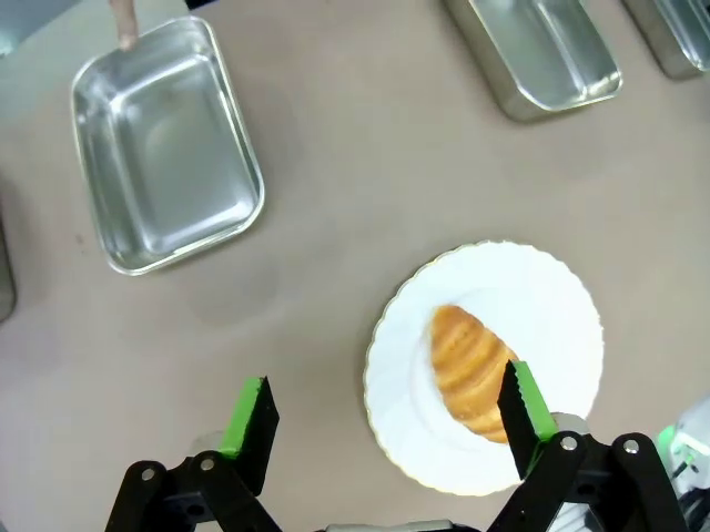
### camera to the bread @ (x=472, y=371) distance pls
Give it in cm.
Around 29.0 cm.

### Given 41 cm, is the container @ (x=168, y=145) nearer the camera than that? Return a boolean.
true

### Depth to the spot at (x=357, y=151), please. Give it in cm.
Approximately 31.9 cm.

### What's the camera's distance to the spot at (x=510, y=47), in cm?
About 32.7 cm from the camera.

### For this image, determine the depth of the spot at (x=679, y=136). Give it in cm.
Roughly 35.0 cm from the viewpoint.

